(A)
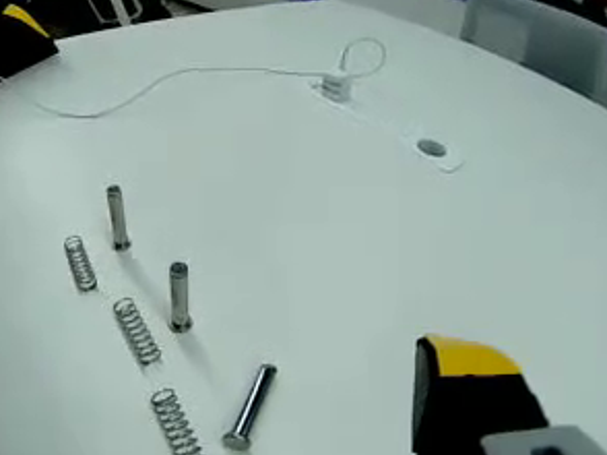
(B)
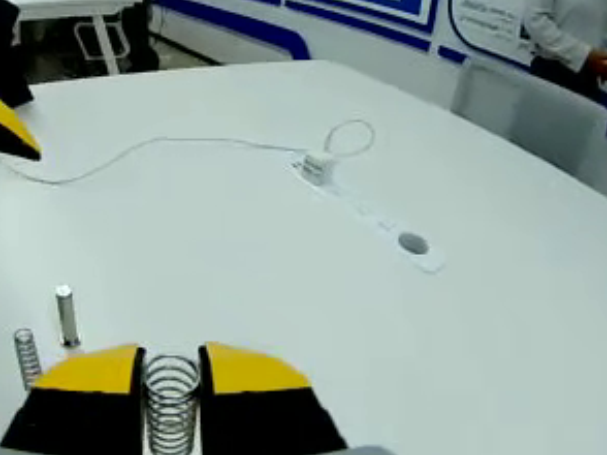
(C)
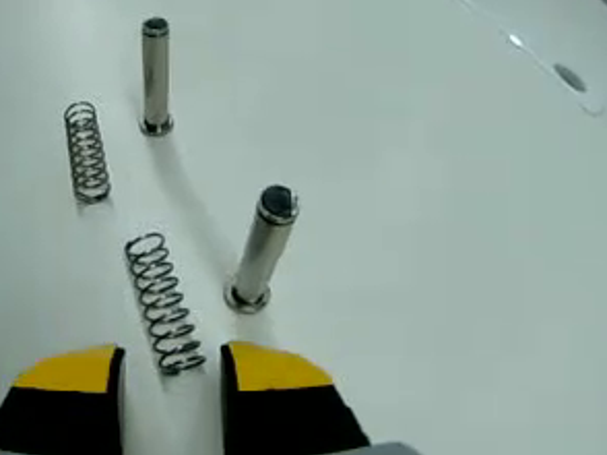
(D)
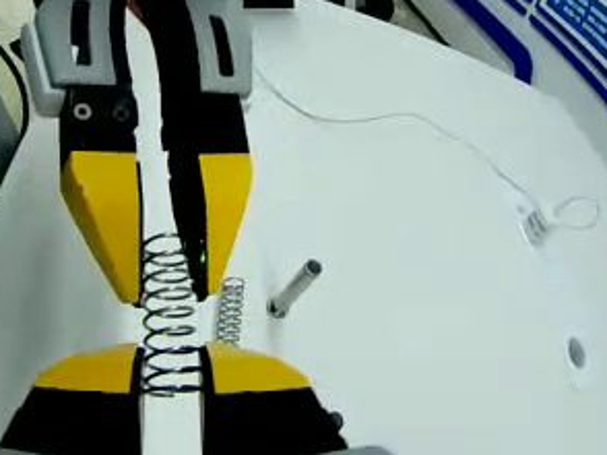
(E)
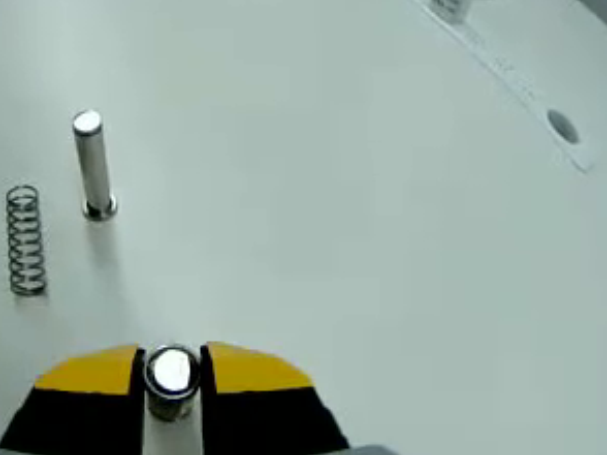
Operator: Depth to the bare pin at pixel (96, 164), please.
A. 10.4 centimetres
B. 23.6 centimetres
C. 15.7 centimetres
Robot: C
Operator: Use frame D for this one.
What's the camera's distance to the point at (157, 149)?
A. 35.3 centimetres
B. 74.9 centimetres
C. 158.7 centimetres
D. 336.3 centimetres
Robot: A
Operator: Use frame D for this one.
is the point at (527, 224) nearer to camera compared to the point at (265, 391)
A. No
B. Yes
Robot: A
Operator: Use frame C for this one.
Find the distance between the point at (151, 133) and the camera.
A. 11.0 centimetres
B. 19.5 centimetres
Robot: B
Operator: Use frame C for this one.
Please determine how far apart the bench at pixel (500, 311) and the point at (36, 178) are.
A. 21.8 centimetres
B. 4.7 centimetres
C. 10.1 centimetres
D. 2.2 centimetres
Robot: A
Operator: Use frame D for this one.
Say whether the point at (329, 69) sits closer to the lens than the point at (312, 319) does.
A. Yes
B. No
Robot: B
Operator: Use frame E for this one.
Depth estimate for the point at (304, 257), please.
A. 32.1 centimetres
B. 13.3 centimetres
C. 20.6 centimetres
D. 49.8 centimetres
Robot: C
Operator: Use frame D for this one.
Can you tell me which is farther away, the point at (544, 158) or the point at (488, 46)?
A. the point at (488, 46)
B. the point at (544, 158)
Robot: A
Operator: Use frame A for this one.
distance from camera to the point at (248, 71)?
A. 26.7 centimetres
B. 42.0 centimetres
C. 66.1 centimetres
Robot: C
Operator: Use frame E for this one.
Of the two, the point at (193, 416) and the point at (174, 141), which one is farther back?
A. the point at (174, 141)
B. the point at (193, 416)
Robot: A
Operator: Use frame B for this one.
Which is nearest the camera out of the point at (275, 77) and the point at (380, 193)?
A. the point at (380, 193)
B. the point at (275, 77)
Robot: A
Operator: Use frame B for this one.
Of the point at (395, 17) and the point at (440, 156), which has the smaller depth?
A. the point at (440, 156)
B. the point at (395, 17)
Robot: A
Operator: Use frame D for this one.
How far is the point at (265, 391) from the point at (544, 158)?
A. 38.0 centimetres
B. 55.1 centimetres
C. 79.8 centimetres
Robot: C
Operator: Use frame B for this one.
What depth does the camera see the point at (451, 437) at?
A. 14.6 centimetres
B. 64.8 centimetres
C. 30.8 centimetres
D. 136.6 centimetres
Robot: C
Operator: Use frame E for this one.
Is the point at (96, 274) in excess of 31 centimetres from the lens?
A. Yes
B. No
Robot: B
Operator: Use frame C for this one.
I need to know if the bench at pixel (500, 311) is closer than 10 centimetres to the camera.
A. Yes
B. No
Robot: B
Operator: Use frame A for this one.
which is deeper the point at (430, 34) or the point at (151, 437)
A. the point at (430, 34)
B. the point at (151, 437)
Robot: A
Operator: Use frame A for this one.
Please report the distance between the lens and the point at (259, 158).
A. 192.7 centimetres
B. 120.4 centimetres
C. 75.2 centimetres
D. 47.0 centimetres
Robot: D
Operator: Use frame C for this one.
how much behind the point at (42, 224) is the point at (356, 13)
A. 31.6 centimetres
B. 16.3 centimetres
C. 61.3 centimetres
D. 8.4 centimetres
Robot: B
